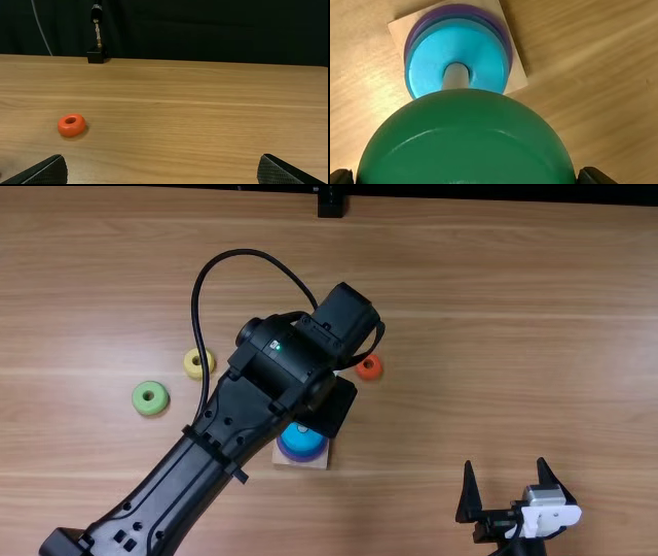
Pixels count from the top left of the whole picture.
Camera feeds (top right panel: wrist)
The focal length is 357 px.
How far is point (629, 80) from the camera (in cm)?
29.4
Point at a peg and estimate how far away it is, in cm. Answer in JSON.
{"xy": [455, 78], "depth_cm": 18.8}
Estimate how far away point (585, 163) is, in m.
0.312
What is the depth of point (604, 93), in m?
0.297
